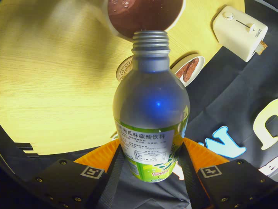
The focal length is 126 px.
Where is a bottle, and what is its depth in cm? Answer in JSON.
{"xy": [151, 99], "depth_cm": 8.0}
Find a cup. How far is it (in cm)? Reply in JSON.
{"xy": [145, 3], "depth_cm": 13.8}
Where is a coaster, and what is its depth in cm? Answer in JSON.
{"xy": [124, 68], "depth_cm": 28.1}
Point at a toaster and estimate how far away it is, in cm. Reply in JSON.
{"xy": [239, 31], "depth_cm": 28.2}
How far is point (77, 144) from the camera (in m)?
0.400
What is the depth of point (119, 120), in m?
0.090
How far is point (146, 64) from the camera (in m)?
0.085
